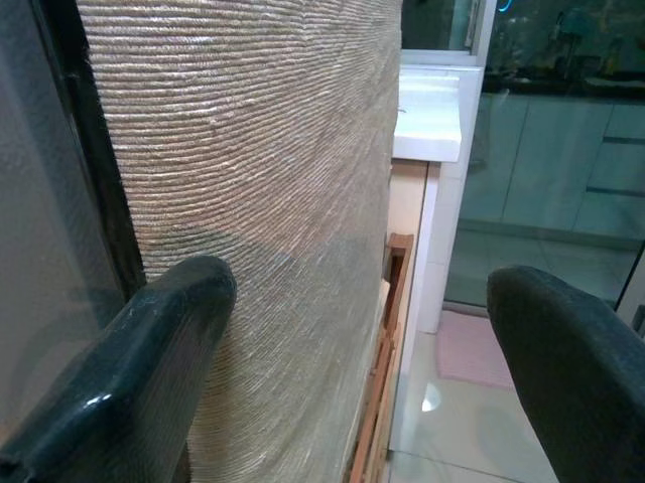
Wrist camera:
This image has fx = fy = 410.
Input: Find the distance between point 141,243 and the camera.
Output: 101 mm
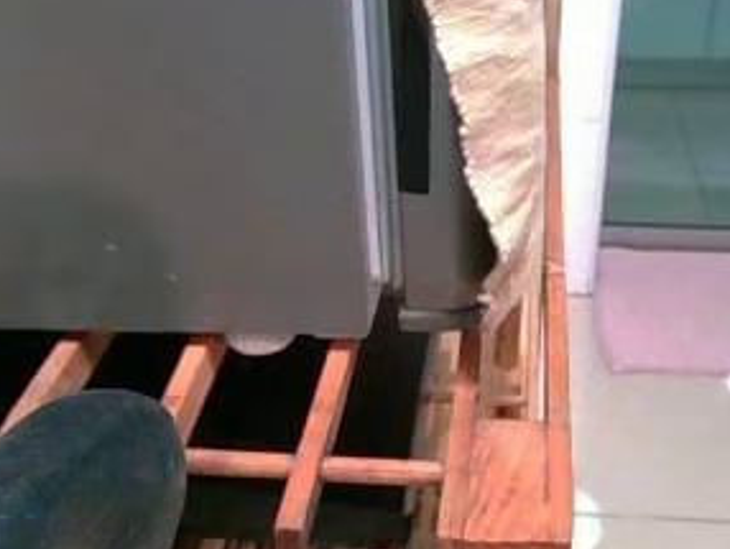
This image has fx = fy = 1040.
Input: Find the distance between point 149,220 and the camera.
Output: 339 mm
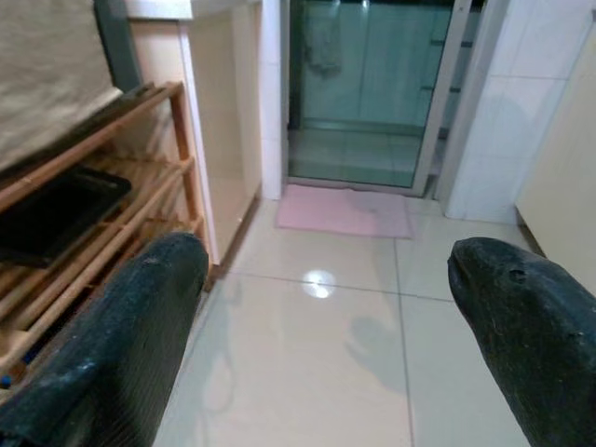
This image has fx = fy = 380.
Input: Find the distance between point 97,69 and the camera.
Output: 587 mm
